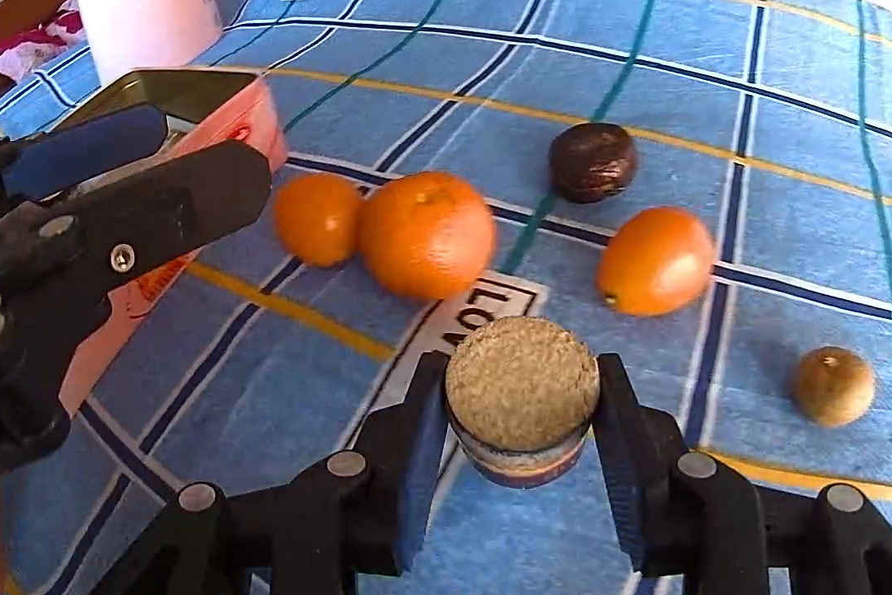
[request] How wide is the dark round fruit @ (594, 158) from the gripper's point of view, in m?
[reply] 0.04 meters.
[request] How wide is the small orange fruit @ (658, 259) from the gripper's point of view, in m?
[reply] 0.04 meters.
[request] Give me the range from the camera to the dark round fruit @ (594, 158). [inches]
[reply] 8 inches.
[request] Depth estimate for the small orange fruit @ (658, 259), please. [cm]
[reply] 15 centimeters.
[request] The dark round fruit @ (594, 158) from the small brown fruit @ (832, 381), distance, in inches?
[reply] 5 inches.
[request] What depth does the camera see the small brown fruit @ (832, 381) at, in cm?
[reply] 12 centimeters.
